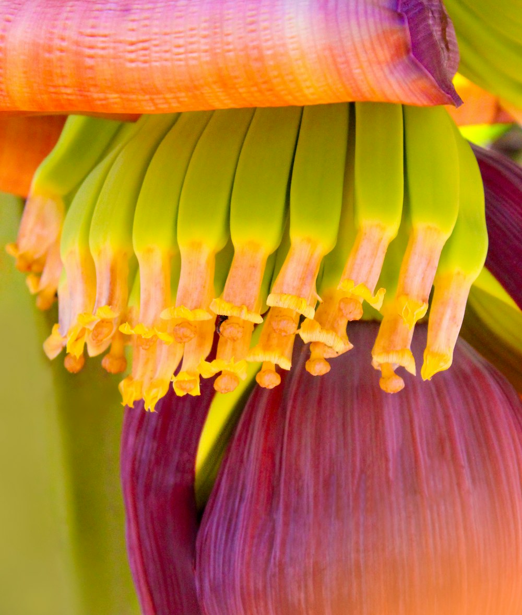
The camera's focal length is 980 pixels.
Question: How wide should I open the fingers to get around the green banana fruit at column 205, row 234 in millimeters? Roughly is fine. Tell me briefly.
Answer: Roughly 16 mm.

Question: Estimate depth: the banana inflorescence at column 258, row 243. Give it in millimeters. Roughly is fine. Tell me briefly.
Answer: I'd say 302 mm.

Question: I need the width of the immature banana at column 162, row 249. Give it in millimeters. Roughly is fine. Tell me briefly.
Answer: About 14 mm.

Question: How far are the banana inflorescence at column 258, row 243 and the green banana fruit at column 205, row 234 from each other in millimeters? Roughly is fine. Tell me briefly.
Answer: Close to 17 mm.

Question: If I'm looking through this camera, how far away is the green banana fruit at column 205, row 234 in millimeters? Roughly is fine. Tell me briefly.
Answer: Its depth is about 306 mm.

